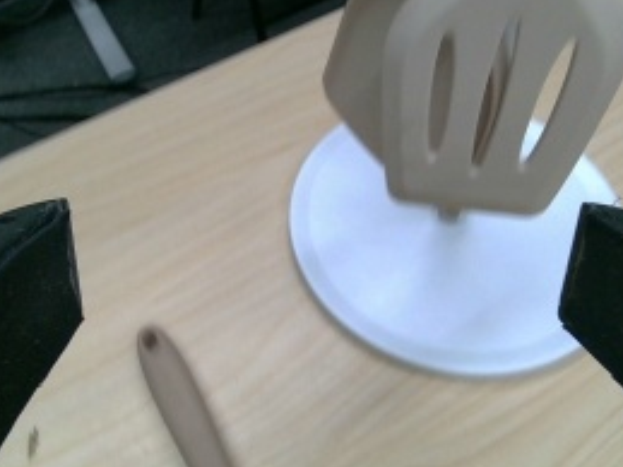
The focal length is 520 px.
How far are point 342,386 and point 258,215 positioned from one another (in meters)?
0.127

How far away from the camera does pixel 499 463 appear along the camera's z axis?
0.272m

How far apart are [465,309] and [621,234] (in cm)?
22.9

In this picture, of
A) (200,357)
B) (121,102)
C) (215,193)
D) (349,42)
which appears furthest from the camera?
(121,102)

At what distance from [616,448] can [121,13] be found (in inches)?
65.35

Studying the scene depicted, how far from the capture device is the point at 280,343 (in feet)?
1.009

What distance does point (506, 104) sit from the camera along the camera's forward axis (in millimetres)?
199

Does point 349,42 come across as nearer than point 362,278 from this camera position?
Yes

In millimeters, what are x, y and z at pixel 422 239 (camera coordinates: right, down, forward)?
(69, 4, 332)

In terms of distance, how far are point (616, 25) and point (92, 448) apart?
305 millimetres

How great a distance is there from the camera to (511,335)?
298 mm

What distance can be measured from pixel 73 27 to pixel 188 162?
4.613 feet

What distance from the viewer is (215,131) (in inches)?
15.72

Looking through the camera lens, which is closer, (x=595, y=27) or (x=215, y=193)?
(x=595, y=27)

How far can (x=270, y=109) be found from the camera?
41.1 cm

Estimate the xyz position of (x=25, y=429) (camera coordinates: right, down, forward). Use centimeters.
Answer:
(-15.9, 10.9, 28.3)

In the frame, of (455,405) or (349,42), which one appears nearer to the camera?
(349,42)

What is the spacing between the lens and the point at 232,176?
1.229 feet

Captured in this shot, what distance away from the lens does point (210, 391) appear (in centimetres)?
29.3

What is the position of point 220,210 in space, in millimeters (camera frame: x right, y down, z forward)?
(-64, -16, 359)

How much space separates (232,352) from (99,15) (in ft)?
4.827

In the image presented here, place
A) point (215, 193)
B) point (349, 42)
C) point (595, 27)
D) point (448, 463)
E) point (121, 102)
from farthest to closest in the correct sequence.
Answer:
point (121, 102), point (215, 193), point (448, 463), point (349, 42), point (595, 27)

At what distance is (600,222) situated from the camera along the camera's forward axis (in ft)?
0.295
